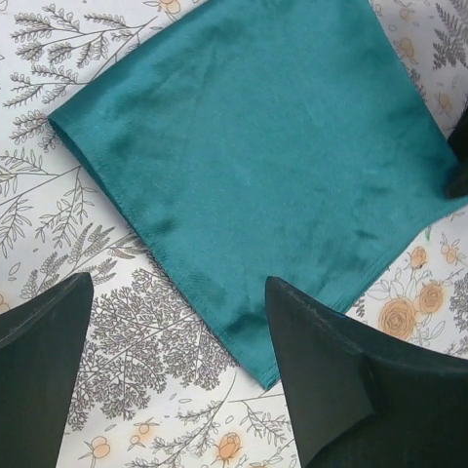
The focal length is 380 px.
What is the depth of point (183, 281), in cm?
25.6
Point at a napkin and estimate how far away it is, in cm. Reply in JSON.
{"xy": [266, 166], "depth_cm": 27.3}
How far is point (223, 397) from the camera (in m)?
0.274
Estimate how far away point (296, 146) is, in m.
0.280
